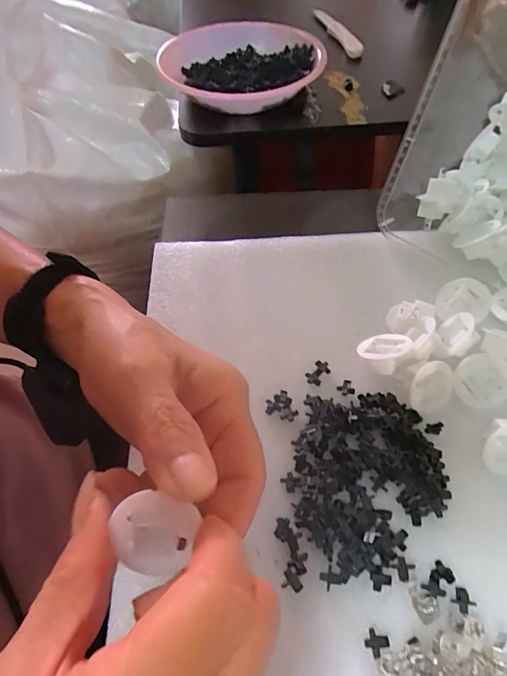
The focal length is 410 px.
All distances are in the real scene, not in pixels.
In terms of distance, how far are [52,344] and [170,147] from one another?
0.339m

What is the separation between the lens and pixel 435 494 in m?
0.219

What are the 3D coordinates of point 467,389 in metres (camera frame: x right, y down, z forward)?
(0.129, 0.031, 0.248)

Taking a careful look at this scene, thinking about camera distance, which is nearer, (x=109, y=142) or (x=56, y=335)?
(x=56, y=335)

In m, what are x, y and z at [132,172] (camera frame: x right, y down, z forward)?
(-0.138, -0.188, 0.467)

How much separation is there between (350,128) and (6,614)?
534mm

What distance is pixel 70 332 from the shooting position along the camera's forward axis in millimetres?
215

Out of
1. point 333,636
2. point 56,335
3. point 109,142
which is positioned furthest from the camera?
point 109,142

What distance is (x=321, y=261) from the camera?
318mm

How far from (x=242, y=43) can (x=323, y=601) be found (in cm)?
61.8

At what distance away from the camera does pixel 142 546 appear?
5.84 inches

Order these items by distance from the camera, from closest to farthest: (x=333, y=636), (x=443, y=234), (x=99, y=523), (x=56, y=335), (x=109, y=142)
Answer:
1. (x=99, y=523)
2. (x=333, y=636)
3. (x=56, y=335)
4. (x=443, y=234)
5. (x=109, y=142)

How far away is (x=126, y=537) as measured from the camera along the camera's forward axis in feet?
0.484

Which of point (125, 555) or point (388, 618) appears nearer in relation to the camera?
point (125, 555)

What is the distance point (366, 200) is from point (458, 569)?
30.3 cm

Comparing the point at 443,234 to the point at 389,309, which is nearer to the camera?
the point at 389,309

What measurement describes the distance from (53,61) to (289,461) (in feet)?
1.801

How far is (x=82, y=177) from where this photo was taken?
1.441 ft

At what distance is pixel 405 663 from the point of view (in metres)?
0.179

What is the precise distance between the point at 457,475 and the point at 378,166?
0.444m

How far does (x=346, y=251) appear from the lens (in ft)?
1.058

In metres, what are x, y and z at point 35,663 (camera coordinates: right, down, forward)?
(-0.060, 0.090, 0.114)

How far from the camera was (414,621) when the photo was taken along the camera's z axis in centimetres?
18.9
